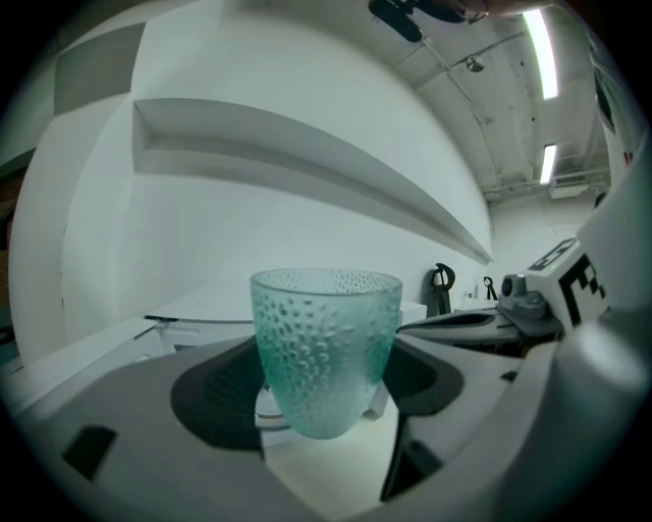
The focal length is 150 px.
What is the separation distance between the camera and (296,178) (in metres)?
0.486

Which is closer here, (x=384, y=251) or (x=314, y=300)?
(x=314, y=300)

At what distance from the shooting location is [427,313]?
0.889 metres

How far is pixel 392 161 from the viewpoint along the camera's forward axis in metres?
0.504

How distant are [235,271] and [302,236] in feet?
0.746

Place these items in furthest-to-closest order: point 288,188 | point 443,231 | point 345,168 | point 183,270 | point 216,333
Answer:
point 443,231 → point 345,168 → point 288,188 → point 183,270 → point 216,333

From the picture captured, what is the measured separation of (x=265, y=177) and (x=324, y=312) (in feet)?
1.693

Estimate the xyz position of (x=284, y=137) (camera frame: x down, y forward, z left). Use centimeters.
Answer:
(-37.7, 38.5, 12.8)

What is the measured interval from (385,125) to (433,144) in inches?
24.25

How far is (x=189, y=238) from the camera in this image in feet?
1.081

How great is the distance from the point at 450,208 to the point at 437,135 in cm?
72.1

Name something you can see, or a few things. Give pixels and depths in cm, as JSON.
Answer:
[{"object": "cup", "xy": [323, 346], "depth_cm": 4.6}]

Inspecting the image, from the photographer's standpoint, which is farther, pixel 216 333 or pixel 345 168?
pixel 345 168

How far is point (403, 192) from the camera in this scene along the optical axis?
666 mm

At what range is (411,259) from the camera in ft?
2.604

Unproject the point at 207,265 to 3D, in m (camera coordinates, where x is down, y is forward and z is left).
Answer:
(0.013, 0.351, 0.319)

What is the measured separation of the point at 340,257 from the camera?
56.0cm

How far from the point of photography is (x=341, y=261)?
1.843 ft
